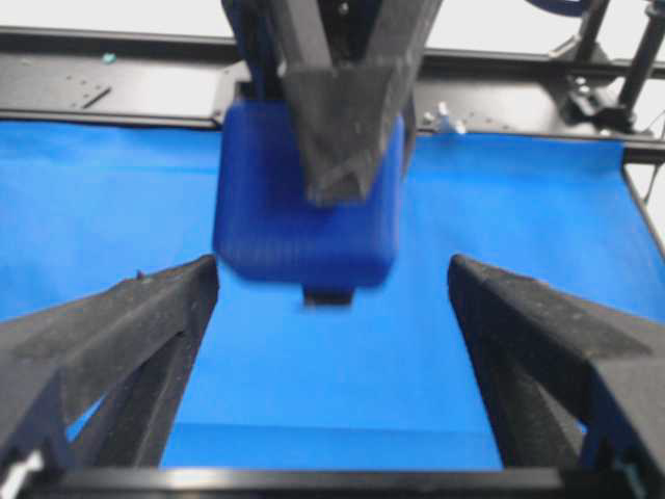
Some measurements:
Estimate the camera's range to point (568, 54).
~77.9 centimetres

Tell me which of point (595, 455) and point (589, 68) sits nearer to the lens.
Point (595, 455)

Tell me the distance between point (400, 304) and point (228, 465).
~18.7 centimetres

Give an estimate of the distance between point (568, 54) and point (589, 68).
~3.0 centimetres

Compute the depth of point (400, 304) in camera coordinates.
~53.2 centimetres

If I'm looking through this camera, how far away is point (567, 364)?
~9.4 centimetres

